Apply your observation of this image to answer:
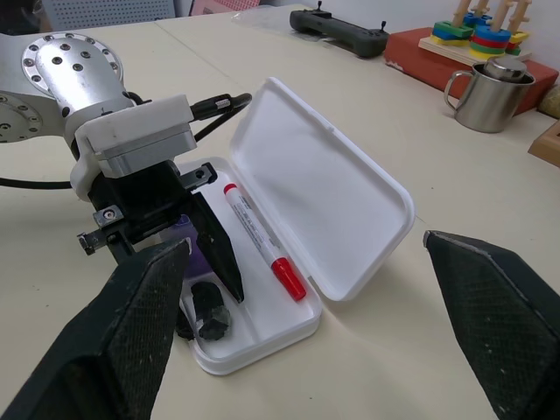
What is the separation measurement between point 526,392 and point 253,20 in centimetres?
85.0

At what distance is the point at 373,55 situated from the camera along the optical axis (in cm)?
65.1

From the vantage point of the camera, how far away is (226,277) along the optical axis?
229 mm

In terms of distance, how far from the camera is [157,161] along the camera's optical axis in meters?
0.168

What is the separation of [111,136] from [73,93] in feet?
0.273

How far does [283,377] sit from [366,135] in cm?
32.0

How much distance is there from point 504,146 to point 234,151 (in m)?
0.359

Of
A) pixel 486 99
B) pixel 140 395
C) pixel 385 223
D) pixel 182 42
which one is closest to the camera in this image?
pixel 140 395

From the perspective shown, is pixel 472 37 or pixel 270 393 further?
pixel 472 37

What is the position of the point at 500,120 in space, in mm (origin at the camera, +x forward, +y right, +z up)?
(457, 301, 120)

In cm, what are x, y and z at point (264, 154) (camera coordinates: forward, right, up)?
(30.8, -1.0, 4.9)

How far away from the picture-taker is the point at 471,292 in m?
0.079

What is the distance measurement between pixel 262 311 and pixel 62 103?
0.184 metres

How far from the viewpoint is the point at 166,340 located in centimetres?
8.2

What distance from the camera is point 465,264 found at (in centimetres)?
8.2

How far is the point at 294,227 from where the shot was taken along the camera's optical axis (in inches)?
10.80

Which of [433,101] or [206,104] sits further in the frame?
[433,101]

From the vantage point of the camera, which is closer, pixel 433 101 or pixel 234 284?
pixel 234 284

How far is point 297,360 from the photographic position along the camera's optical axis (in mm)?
220

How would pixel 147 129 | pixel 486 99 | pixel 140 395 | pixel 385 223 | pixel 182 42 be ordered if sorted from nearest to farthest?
pixel 140 395 < pixel 147 129 < pixel 385 223 < pixel 486 99 < pixel 182 42

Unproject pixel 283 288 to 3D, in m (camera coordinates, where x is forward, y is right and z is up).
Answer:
(0.256, 0.006, -0.058)

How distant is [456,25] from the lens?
53.1 cm

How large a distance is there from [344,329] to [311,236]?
0.070 meters
